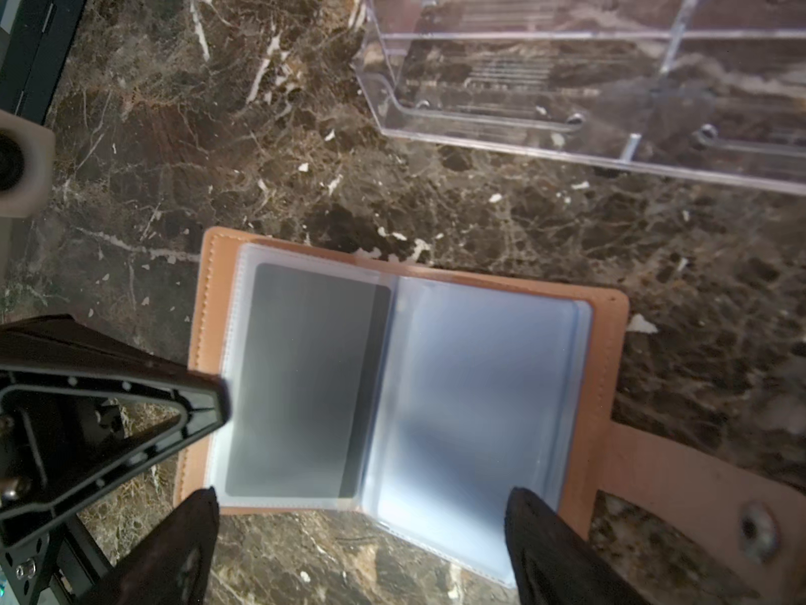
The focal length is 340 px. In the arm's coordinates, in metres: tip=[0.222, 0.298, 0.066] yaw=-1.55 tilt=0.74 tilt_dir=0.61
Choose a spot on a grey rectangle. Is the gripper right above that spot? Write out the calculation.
Grey rectangle: pixel (317, 320)
Going straight down, the gripper lands at: (410, 463)
Gap right in the image ≈ -0.027 m
Gap up in the image ≈ 0.052 m
Image right, in the arm's axes = (cos(yaw), sin(yaw)) = (cos(-1.55), sin(-1.55)) = (0.021, -1.000)
Image up, in the arm's axes = (-sin(yaw), cos(yaw)) = (1.000, 0.021)
Move = gap right × image right + gap up × image up = -0.027 × (0.021, -1.000) + 0.052 × (1.000, 0.021) = (0.051, 0.028) m
Goal = tip + move = (0.222, 0.298) + (0.051, 0.028) = (0.273, 0.326) m
Length of the move = √(0.051² + 0.028²) = 0.058 m
Lined up (within 0.02 m)? 0.058 ≥ 0.02, so no
